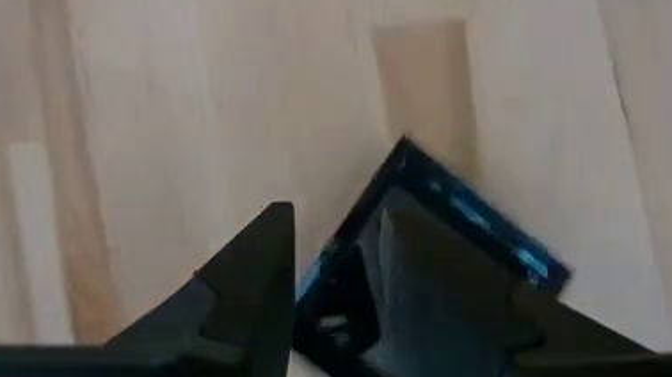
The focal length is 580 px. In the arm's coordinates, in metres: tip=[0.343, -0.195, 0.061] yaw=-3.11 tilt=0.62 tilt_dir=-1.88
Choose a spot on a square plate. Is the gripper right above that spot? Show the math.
Square plate: pixel (436, 274)
Spot straight below the gripper: (289, 246)
Offset right in the picture ≈ 0.002 m
Offset up in the picture ≈ -0.007 m
Picture right, in the arm's axes = (cos(yaw), sin(yaw)) = (cos(-3.11), sin(-3.11)) = (-1.000, -0.032)
Picture up, in the arm's axes = (-sin(yaw), cos(yaw)) = (0.032, -1.000)
Move = offset right · picture right + offset up · picture up = 0.002 · (-1.000, -0.032) + (-0.007) · (0.032, -1.000) = (-0.002, 0.007) m
Target = tip + move = (0.343, -0.195) + (-0.002, 0.007) = (0.341, -0.188) m
Distance to move = √((-0.002)² + 0.007²) = 0.007 m
Lined up (within 0.02 m)? 0.007 < 0.02, so yes
